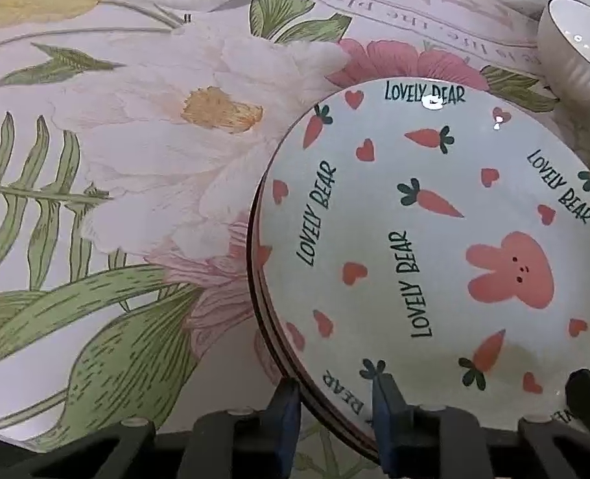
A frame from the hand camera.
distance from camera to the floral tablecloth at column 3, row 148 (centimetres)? In camera coordinates, the floral tablecloth at column 3, row 148 has a depth of 23 cm.
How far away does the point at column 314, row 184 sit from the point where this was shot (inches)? Relative to the camera, the point at column 314, row 184 sits at a depth of 8 in.
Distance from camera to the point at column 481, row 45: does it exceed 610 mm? no
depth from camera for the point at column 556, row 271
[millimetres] The estimated depth of the point at column 556, row 271 from the camera is 229 mm.
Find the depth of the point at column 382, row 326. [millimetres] The distance from the camera to the point at column 382, row 326 is 196 mm.
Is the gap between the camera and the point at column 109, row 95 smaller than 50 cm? yes
